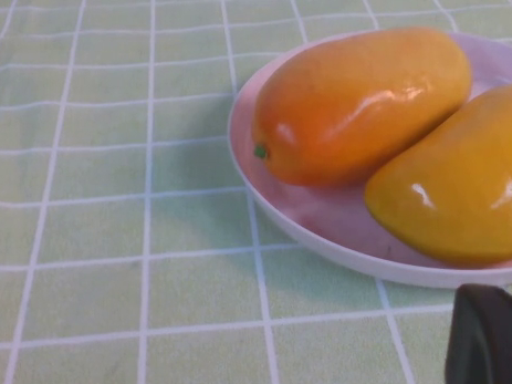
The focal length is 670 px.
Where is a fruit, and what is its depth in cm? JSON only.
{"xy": [356, 97], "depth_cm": 27.7}
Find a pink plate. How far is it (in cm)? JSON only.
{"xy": [332, 222], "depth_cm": 29.7}
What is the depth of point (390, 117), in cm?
27.9
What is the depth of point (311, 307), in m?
0.265
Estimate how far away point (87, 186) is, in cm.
32.1
